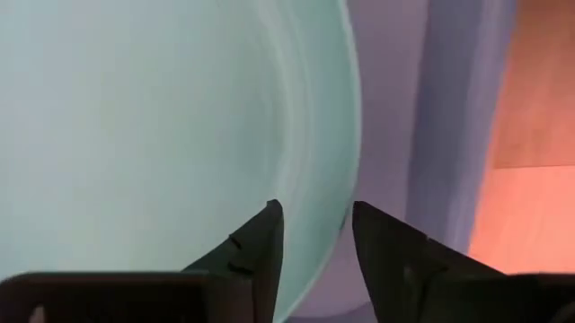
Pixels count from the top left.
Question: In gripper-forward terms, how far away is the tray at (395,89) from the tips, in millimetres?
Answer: About 30 mm.

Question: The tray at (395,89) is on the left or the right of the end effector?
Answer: Right.

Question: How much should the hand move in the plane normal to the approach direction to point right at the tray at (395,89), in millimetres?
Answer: 35 mm right and 42 mm up.

